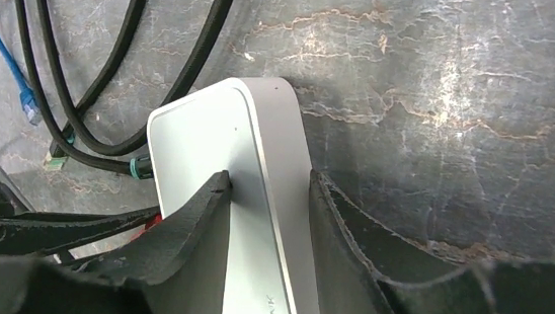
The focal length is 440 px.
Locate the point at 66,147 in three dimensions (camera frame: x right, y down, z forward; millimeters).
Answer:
(-145, -7, 298)

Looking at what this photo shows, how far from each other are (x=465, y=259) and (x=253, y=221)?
0.211ft

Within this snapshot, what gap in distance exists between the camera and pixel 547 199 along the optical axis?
0.105 meters

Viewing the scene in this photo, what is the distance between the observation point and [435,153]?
0.123m

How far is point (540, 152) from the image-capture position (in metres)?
0.104

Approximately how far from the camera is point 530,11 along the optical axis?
101mm

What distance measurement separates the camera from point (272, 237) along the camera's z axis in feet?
0.459

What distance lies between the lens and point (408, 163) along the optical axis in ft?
0.424

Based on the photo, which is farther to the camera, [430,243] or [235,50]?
[235,50]

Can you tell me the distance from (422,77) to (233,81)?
0.059 m

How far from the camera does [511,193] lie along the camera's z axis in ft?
0.363

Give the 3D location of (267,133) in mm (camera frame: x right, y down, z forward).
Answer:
(-3, -8, 139)

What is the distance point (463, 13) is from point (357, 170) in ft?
0.185

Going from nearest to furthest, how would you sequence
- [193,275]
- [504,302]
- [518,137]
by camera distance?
[504,302] < [193,275] < [518,137]

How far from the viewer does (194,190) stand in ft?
0.547

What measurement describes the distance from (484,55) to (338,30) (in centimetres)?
4.7

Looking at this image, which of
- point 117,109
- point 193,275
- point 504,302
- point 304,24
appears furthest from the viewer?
point 117,109

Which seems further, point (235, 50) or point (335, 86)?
point (235, 50)

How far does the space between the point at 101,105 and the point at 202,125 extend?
14.2 cm

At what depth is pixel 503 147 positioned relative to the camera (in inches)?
4.33

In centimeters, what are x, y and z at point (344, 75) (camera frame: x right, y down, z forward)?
(2.2, -2.6, 14.0)

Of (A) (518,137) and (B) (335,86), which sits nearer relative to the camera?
(A) (518,137)
